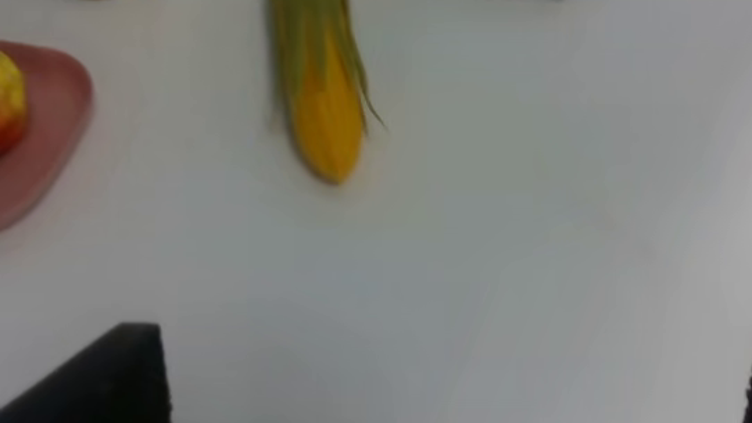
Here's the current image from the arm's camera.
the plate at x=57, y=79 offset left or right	Left by 22.3 cm
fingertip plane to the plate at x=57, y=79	37.1 cm
